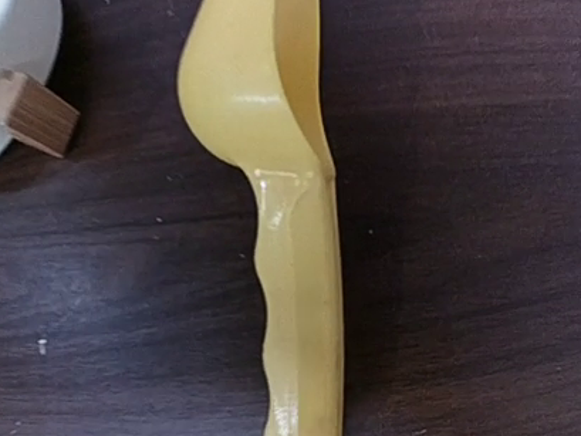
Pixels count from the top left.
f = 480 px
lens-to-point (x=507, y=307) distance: 15.9 cm
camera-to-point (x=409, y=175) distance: 17.2 cm
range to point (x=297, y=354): 13.7 cm
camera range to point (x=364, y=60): 18.2 cm
